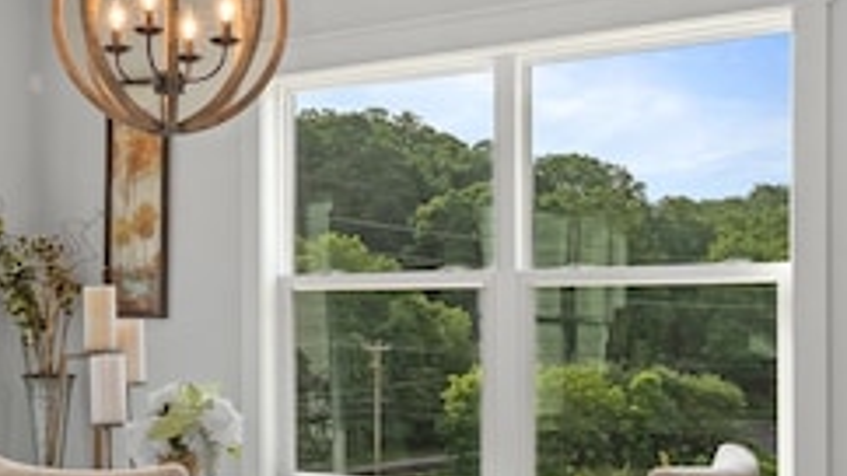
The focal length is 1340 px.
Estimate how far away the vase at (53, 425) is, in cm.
502.0
